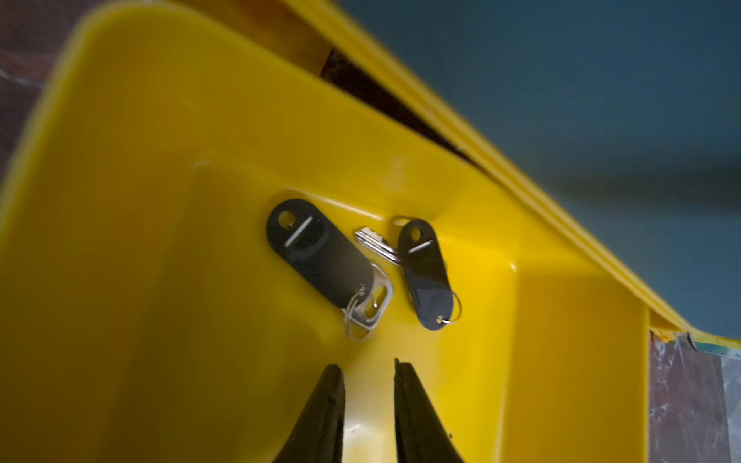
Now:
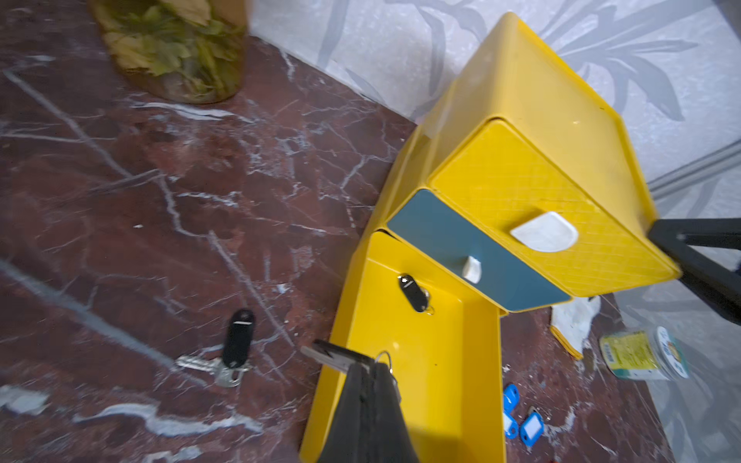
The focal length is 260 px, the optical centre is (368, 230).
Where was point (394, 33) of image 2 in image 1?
out of view
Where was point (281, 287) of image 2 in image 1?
out of view
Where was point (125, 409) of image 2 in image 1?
out of view
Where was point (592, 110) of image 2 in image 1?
out of view
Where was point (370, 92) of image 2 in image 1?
out of view
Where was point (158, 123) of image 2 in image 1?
out of view
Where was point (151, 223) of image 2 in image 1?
out of view
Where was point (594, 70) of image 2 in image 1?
out of view
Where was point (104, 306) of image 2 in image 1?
out of view
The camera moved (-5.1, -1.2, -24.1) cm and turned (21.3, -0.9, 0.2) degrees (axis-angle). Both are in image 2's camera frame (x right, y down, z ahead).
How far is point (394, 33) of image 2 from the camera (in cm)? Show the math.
Same point in image 1: out of view, so can't triangulate
Depth ≈ 42.9 cm
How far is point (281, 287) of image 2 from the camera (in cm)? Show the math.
Same point in image 1: out of view, so can't triangulate
Depth ≈ 27.8 cm
